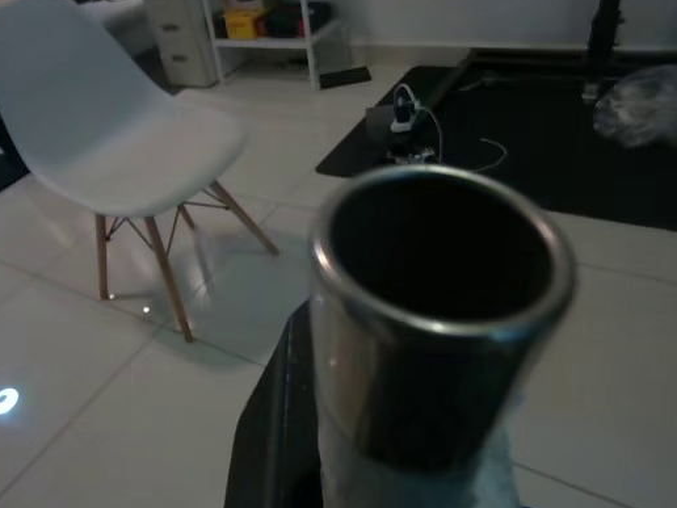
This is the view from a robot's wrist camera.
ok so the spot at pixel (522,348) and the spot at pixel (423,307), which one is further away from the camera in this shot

the spot at pixel (423,307)

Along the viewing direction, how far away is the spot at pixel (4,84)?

91.8 cm

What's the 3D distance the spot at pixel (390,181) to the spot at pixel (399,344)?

2.3 cm

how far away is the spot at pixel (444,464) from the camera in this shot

6.4 cm

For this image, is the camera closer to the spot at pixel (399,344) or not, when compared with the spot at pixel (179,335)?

yes

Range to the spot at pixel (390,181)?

6.9 cm

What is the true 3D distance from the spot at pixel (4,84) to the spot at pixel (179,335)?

55.3 cm

